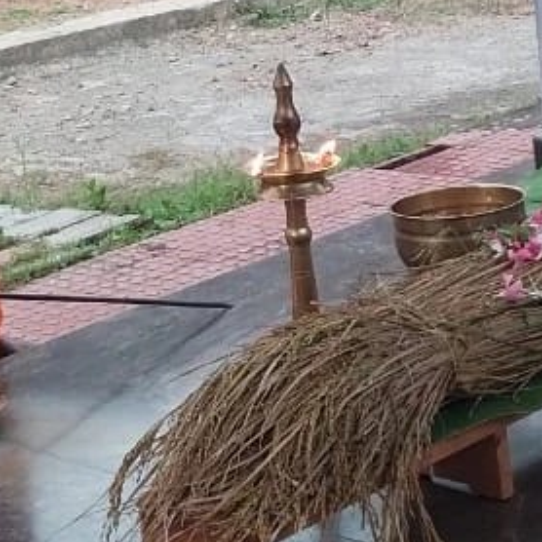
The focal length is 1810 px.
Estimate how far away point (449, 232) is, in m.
3.957
